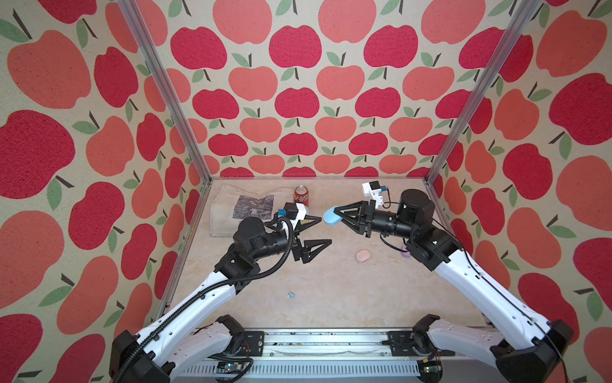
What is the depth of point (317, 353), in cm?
73.7
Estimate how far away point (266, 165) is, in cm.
122.7
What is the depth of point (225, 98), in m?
0.966
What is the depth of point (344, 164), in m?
1.220
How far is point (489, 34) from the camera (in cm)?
78.2
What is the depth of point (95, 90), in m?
0.616
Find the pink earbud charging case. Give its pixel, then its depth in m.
(361, 256), 0.928 m
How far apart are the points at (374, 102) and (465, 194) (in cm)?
55.2
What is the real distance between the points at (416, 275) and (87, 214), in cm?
105.7
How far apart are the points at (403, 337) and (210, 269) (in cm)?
73.6
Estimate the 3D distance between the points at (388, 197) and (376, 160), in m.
0.636
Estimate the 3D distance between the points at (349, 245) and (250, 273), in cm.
54.8
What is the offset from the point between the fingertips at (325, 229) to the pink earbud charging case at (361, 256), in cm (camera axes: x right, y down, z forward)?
17.1, 14.3, 30.3
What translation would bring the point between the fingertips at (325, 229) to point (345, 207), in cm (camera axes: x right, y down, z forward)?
5.2, -5.8, -0.9
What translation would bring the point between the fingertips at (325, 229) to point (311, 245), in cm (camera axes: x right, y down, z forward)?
-3.8, 2.9, -6.8
